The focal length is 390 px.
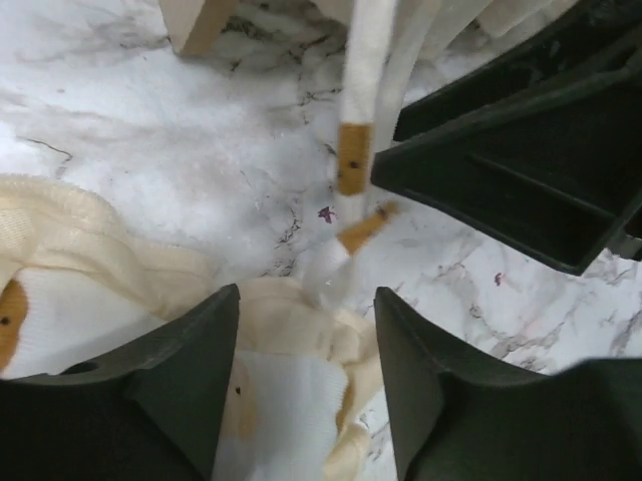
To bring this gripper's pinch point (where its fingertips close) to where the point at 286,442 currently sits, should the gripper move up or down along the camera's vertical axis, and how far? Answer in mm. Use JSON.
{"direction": "down", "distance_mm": 54}

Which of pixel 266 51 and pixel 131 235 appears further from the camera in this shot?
pixel 266 51

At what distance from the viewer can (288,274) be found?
7.88 inches

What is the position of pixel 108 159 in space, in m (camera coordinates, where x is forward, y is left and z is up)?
(0.159, 0.088, 0.035)

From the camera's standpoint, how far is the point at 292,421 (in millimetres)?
149

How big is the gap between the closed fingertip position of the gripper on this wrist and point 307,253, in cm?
5.9

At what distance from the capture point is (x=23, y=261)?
0.116 m

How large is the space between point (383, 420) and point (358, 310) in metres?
0.070

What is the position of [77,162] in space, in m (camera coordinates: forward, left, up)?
(0.153, 0.097, 0.033)

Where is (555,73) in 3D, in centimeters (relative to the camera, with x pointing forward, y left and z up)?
(15.3, -9.1, 6.8)

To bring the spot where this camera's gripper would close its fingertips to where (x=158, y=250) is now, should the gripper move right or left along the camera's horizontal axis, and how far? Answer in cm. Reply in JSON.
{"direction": "left", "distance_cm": 5.9}

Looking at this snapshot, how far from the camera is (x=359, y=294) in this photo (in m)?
0.223

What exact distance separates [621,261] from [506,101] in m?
0.360

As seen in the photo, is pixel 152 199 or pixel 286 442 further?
pixel 152 199

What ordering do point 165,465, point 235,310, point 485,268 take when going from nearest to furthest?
point 165,465
point 235,310
point 485,268

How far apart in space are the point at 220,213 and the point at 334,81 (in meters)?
0.098

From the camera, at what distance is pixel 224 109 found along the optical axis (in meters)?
0.183

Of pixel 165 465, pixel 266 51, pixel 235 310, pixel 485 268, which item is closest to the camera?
pixel 165 465

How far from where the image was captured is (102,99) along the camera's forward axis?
0.157 m

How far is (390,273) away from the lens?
234mm

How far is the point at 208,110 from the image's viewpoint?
0.179 metres

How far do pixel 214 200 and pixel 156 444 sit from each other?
0.401 feet

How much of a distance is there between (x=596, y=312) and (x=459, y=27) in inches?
12.07

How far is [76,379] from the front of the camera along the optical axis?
6.4 cm

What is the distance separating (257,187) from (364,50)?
0.302 feet

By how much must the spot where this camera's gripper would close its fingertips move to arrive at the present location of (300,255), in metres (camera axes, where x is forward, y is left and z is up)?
(0.054, 0.006, 0.014)

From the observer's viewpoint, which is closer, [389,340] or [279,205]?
[389,340]
